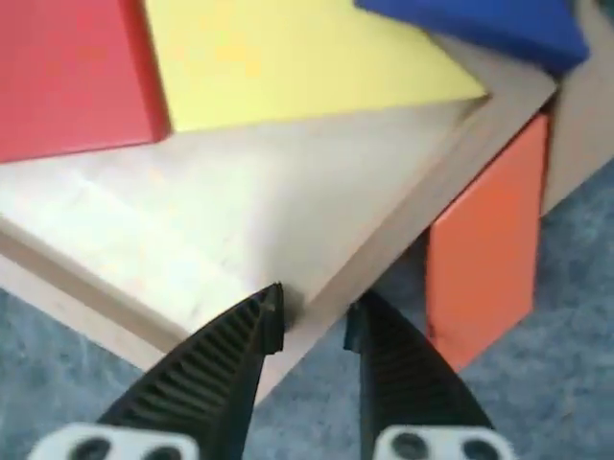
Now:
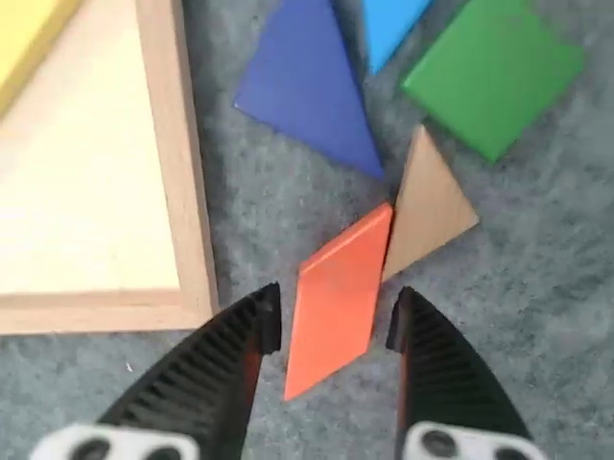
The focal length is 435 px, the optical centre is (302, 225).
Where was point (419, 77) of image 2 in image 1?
out of view
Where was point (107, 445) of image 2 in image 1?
on the gripper
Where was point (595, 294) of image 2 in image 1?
out of view
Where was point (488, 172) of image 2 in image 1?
out of view
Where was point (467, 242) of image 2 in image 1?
out of view
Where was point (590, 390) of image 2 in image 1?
out of view
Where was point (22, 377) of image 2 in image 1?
hidden
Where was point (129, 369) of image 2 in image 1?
hidden
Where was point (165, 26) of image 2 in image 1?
out of view
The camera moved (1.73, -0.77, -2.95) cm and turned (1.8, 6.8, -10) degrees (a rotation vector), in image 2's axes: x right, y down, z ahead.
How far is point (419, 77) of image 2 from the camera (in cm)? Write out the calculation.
Same point in image 1: out of view, so can't triangulate
Depth ≈ 11.7 cm
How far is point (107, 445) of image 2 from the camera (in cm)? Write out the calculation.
Same point in image 1: it moves with the camera, so can't triangulate
Depth ≈ 7.2 cm
